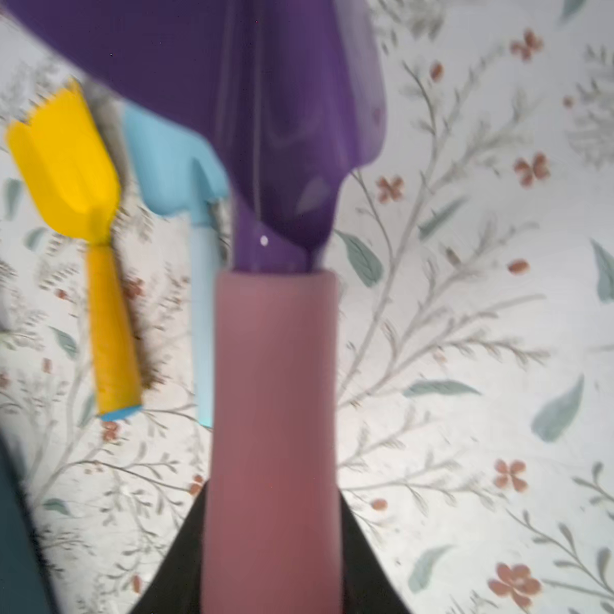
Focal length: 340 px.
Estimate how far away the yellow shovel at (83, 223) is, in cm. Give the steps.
Actual size ~ 19.3 cm
Opposite edges: (44, 104), (141, 394)
Size in the image = sqrt((141 - 44)**2 + (394 - 104)**2) = 306 px
Depth = focal length * actual size / size in the image = 340 * 19.3 / 306 = 21.4 cm
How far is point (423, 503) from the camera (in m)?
0.17
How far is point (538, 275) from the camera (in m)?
0.16
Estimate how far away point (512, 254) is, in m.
0.16
